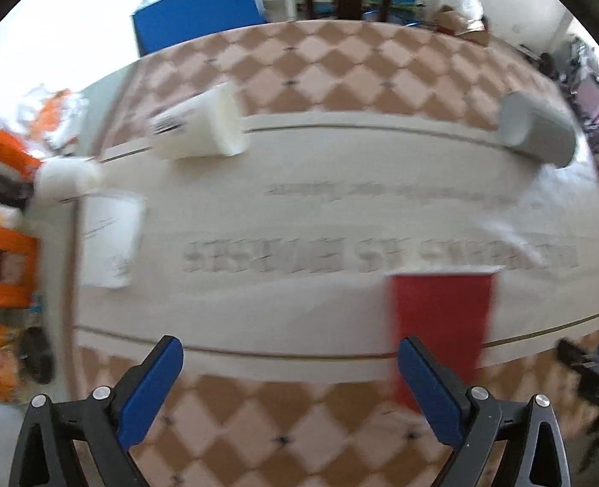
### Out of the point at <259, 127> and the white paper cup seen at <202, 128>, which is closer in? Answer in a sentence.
Comparing the point at <259, 127> and the white paper cup seen at <202, 128>, the smaller distance from the camera belongs to the white paper cup seen at <202, 128>.

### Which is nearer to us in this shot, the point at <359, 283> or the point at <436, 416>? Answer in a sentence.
Comparing how far the point at <359, 283> and the point at <436, 416> are from the camera, the nearer is the point at <436, 416>.

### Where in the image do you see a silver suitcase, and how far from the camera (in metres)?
I can't see the silver suitcase here.

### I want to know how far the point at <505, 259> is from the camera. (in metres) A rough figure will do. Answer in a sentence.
Looking through the camera, the point at <505, 259> is about 0.22 metres away.

